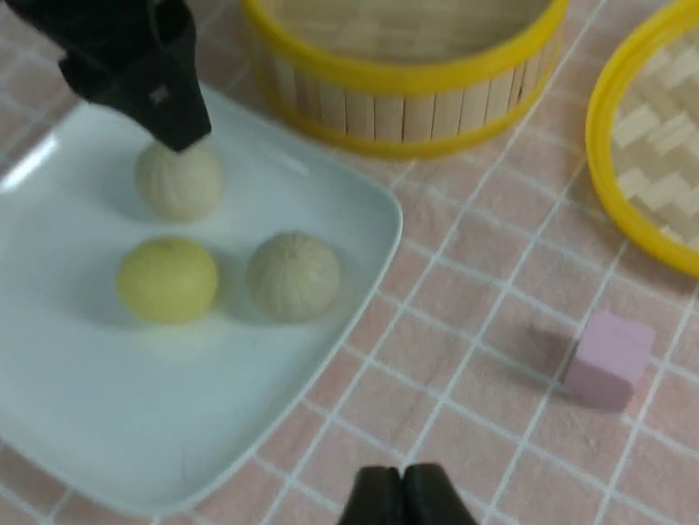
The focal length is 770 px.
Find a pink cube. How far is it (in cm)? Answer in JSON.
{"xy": [607, 366], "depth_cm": 40.2}
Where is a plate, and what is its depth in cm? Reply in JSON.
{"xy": [135, 405], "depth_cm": 43.2}
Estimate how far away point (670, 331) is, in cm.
45.2
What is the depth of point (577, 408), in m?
0.43
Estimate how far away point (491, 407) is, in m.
0.43
